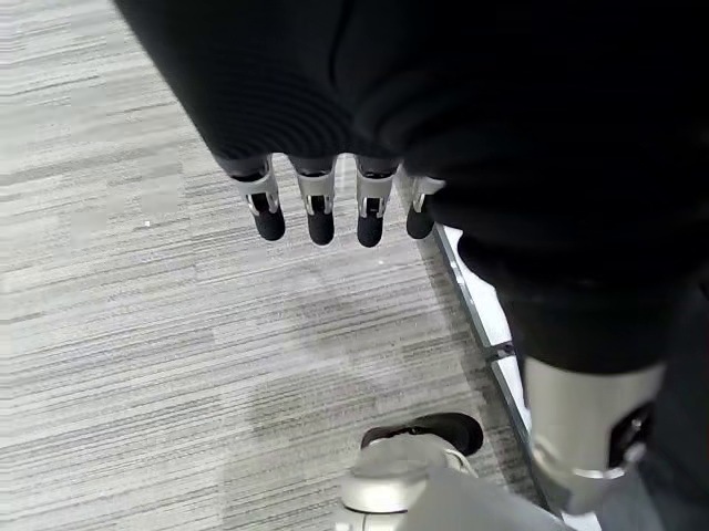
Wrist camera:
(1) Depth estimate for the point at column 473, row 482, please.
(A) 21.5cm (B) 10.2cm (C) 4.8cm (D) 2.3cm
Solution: A
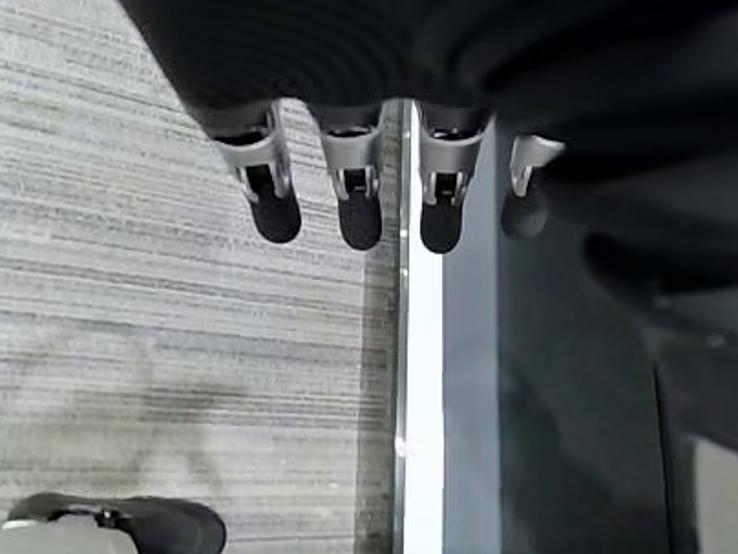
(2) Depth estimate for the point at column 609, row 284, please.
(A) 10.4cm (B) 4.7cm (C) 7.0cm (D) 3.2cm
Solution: C
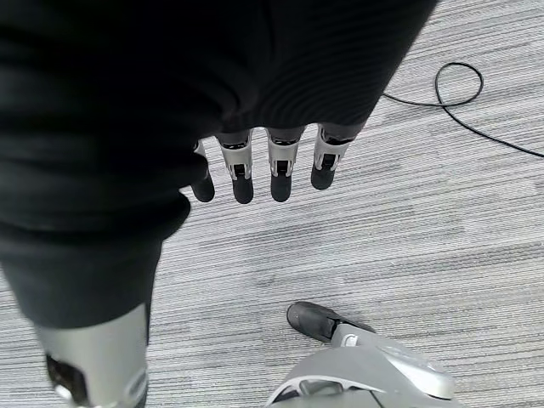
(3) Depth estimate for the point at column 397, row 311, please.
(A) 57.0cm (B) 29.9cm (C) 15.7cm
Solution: A
